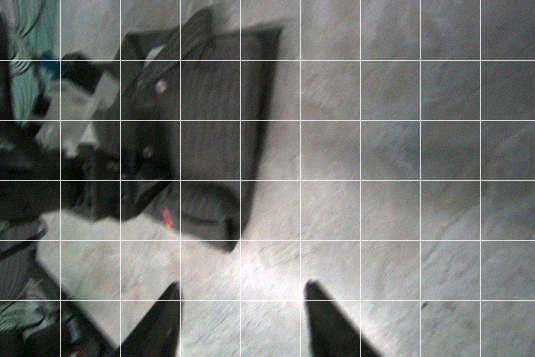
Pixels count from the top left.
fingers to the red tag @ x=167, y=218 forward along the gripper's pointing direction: 15.0 cm
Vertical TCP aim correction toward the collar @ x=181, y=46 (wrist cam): up
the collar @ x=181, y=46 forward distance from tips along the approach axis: 21.8 cm
